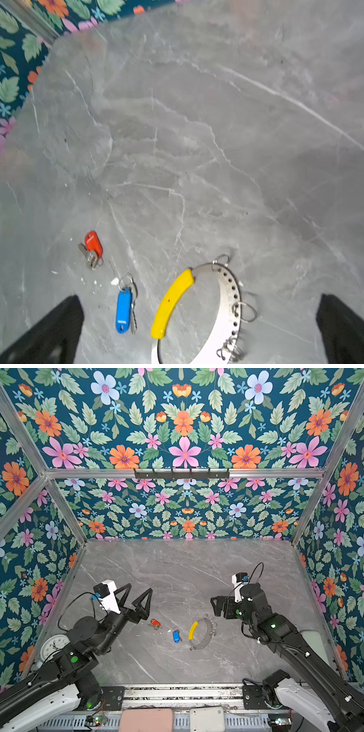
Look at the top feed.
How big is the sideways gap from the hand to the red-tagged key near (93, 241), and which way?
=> 15.9 centimeters to the left
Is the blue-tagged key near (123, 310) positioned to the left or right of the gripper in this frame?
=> left
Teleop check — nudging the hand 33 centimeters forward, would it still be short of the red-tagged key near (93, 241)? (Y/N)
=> N
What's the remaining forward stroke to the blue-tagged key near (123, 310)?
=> 13.4 centimeters
